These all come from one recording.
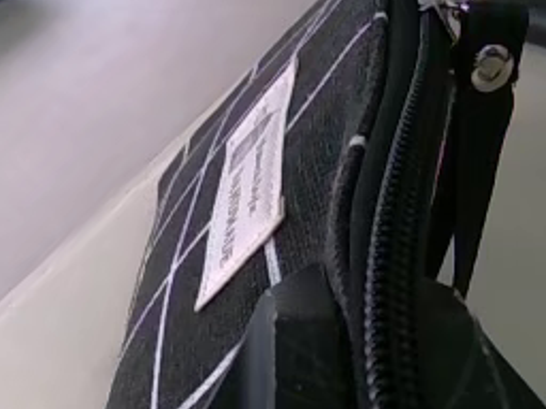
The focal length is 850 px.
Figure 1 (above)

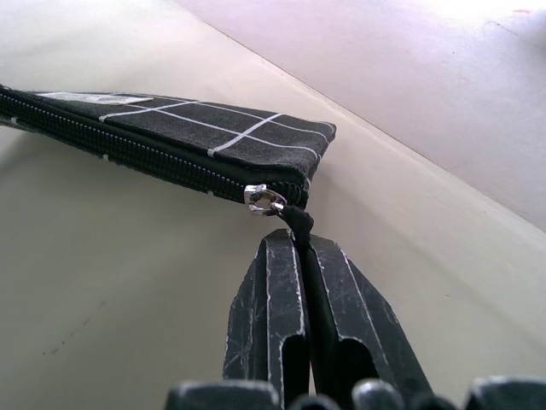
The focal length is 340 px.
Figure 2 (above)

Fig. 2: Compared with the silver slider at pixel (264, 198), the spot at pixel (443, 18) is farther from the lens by 20.5 centimetres.
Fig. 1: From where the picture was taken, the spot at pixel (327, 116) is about 13.2 centimetres away.
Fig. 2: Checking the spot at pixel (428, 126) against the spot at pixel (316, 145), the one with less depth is the spot at pixel (316, 145).
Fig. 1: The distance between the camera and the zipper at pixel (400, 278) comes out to 8.0 centimetres.
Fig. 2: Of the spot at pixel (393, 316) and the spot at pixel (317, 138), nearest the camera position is the spot at pixel (393, 316).
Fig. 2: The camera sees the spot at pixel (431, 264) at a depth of 15.9 centimetres.
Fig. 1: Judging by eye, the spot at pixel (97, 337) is 22.6 centimetres from the camera.
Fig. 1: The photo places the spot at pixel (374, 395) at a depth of 6.9 centimetres.
